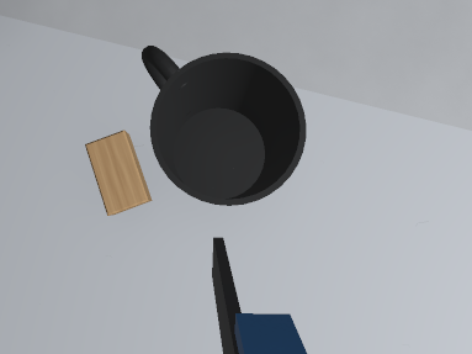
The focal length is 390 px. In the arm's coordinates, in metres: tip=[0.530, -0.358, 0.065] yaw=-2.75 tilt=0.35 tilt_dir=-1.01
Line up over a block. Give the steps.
Block: pixel (117, 173)
Where the gripper would land: (146, 228)
Gap right in the picture ≈ -0.019 m
Gap up in the picture ≈ 0.039 m
Picture right, in the arm's axes = (cos(yaw), sin(yaw)) = (cos(-2.75), sin(-2.75)) = (-0.924, -0.382)
Picture up, in the arm's axes = (-sin(yaw), cos(yaw)) = (0.382, -0.924)
Move = gap right * picture right + gap up * picture up = -0.019 * (-0.924, -0.382) + 0.039 * (0.382, -0.924) = (0.032, -0.029) m
New position = tip + move = (0.530, -0.358) + (0.032, -0.029) = (0.562, -0.387) m
Length of the move = sqrt(0.032^2 + (-0.029)^2) = 0.043 m
Lined up before the move (within 0.02 m)? 0.043 >= 0.02, so no
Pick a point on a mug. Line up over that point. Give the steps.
Mug: pixel (224, 126)
Where the gripper would land: (146, 228)
Gap right in the picture ≈ 0.058 m
Gap up in the picture ≈ 0.078 m
Picture right, in the arm's axes = (cos(yaw), sin(yaw)) = (cos(-2.75), sin(-2.75)) = (-0.924, -0.382)
Picture up, in the arm's axes = (-sin(yaw), cos(yaw)) = (0.382, -0.924)
Move = gap right * picture right + gap up * picture up = 0.058 * (-0.924, -0.382) + 0.078 * (0.382, -0.924) = (-0.024, -0.094) m
New position = tip + move = (0.530, -0.358) + (-0.024, -0.094) = (0.506, -0.452) m
Length of the move = sqrt((-0.024)^2 + (-0.094)^2) = 0.097 m
Lined up before the move (within 0.02 m)? 0.097 >= 0.02, so no
